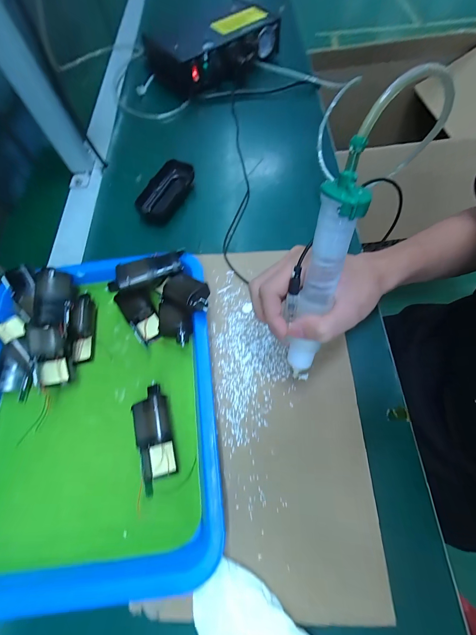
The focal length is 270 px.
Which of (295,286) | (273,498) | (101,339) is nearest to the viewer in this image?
(295,286)

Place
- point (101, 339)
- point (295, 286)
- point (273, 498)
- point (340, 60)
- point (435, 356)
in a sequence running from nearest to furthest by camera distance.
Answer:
point (295, 286), point (273, 498), point (101, 339), point (435, 356), point (340, 60)

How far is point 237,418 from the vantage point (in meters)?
0.295

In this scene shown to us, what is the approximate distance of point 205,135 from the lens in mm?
519

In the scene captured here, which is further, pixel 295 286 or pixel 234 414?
pixel 234 414

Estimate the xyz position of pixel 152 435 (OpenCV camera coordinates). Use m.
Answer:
(-0.084, 0.116, 0.270)

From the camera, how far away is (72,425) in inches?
11.55

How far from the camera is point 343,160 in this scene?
1.945 ft

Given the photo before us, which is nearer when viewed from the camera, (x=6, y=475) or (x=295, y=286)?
(x=295, y=286)

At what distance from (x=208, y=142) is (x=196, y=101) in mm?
85

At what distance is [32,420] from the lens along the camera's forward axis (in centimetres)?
29.5

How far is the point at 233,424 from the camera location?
0.293 m

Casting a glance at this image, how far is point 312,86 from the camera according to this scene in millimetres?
532

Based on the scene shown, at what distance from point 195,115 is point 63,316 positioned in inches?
17.94

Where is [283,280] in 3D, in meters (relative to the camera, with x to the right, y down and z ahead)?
(0.038, -0.031, 0.230)

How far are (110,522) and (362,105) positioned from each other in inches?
45.78

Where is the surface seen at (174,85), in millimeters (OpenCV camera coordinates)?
(-122, -441, 511)

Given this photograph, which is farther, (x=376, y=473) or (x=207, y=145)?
(x=207, y=145)

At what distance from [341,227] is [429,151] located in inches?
26.09

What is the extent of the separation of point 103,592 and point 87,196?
496mm

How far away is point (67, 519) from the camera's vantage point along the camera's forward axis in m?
0.260

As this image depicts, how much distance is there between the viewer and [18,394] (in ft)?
0.983

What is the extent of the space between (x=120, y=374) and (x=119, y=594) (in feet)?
0.604
